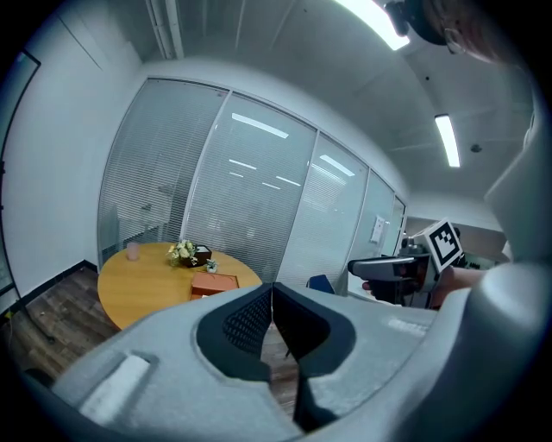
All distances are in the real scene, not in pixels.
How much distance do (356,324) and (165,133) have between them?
5.588 feet

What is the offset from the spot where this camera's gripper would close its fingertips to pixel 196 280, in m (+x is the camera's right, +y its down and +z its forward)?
(-0.415, 0.260, 0.465)

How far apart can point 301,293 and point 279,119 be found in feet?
5.600

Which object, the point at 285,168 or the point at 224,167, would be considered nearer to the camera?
the point at 224,167

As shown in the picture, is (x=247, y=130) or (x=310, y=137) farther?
(x=310, y=137)

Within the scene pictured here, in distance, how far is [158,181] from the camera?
0.982m

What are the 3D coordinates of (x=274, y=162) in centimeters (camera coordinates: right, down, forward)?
(-0.7, -61.4, 134.1)

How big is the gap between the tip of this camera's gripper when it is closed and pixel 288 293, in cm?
2.5

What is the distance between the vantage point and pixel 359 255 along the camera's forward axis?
6.622ft

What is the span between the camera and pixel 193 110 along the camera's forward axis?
976 mm

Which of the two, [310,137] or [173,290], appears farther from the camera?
[310,137]

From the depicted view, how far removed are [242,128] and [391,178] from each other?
3.025 m

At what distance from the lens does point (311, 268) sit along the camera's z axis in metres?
1.671

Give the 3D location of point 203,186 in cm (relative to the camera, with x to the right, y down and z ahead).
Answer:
(-68.7, -31.4, 114.5)

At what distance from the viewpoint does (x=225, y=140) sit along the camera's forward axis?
1144 mm

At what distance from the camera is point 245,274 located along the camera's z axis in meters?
0.956

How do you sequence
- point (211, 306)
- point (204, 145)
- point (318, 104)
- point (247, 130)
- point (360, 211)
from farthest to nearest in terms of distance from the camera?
point (360, 211), point (318, 104), point (247, 130), point (204, 145), point (211, 306)

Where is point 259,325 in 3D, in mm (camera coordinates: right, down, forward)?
(-12, 78, 80)

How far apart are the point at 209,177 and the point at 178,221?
20.73 inches

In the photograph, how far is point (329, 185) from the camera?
1.612m

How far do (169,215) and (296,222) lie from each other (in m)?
1.347

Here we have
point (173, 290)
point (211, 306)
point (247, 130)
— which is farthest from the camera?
point (247, 130)

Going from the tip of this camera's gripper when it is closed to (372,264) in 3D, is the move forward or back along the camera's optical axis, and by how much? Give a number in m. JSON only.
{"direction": "forward", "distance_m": 0.062}

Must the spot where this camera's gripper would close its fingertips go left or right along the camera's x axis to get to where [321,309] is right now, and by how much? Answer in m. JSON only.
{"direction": "right", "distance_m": 0.018}

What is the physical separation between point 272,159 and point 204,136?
739mm

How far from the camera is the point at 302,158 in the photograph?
1.441 meters

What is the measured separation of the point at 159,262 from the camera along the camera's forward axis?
2.170 ft
